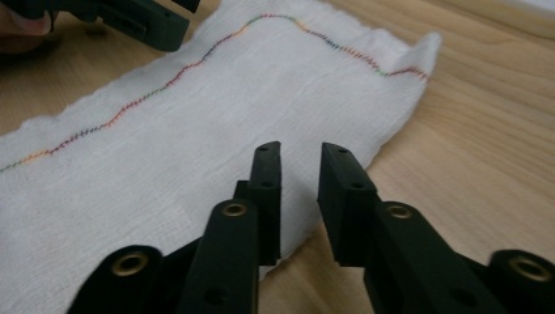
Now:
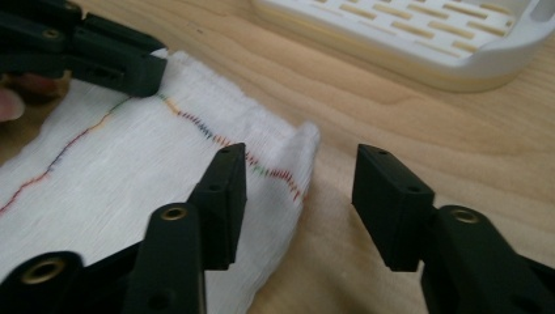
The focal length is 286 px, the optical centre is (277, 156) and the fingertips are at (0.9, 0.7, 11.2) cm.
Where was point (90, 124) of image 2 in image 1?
[233, 31]
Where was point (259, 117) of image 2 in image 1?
[382, 35]
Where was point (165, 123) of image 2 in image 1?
[297, 36]
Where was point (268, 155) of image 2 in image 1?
[388, 62]
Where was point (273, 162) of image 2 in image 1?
[393, 67]
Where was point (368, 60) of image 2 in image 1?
[472, 11]
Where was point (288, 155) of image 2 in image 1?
[408, 58]
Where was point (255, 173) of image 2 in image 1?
[377, 73]
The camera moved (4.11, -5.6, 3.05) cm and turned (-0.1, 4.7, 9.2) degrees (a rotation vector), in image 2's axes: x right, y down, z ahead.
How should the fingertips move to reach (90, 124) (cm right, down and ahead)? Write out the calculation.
Match in image 1: (233, 31)
Lens distortion: small
With the camera's turn undone = (233, 31) rotated by (0.1, -4.7, -9.2) degrees = (189, 39)
Parallax in x = 189 - 90 = 99 px
Pixels from centre = 189 - 277 = -88 px
Depth = (focal length * move right - pixels from centre * move ahead) / parallax = (286 * 4.11 - (-88) * 3.05) / 99 = (1175.46 - (-268.4)) / 99 = 1443.86 / 99 = 14.6 cm
Right of the camera = (x - centre x) * depth / focal length = (90 - 277) * 14.6 / 286 = -9.5 cm
Down from the camera = (y - centre y) * depth / focal length = (124 - 156) * 14.6 / 286 = -1.6 cm
From the fingertips = (right, down, depth) - fingertips = (-9.5, -1.6, 14.6) - (0.9, 0.7, 11.2) = (-10.4, -2.3, 3.4) cm
Between the fingers? no
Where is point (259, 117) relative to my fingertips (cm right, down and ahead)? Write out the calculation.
Match in image 1: (382, 35)
Lens distortion: small
With the camera's turn undone = (382, 35) rotated by (0.1, -4.7, -9.2) degrees = (336, 24)
Parallax in y = 24 - 117 = -93 px
Pixels from centre = 24 - 156 = -132 px
Depth = (focal length * move down - pixels from centre * move ahead) / parallax = (286 * (-5.6) - (-132) * 3.05) / (-93) = (-1601.6 - (-402.6)) / (-93) = -1199 / (-93) = 12.9 cm
Right of the camera = (x - centre x) * depth / focal length = (259 - 277) * 12.9 / 286 = -0.8 cm
Down from the camera = (y - centre y) * depth / focal length = (117 - 156) * 12.9 / 286 = -1.8 cm
From the fingertips = (right, down, depth) - fingertips = (-0.8, -1.8, 12.9) - (0.9, 0.7, 11.2) = (-1.7, -2.5, 1.7) cm
Between the fingers? no
